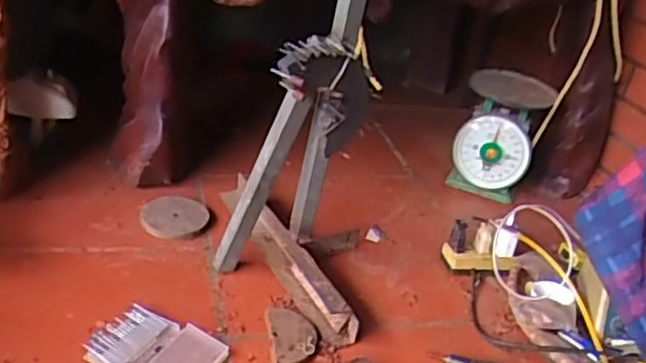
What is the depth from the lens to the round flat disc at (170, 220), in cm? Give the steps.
Edge pixels: (139, 219), (210, 215)
Real size across the line of sight ≈ 10.7 cm
Size in pixels = √((210 − 139)² + (219 − 215)²) = 71 px
Focal length ≈ 650 px
Distance = focal length × real size / size in pixels = 650 × 10.7 / 71 = 98.0 cm
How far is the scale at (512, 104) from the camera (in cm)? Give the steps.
Edge pixels: (518, 72), (477, 195)
Real size across the line of sight ≈ 23.4 cm
Size in pixels = √((518 − 477)² + (195 − 72)²) = 130 px
Distance = focal length × real size / size in pixels = 650 × 23.4 / 130 = 117.0 cm
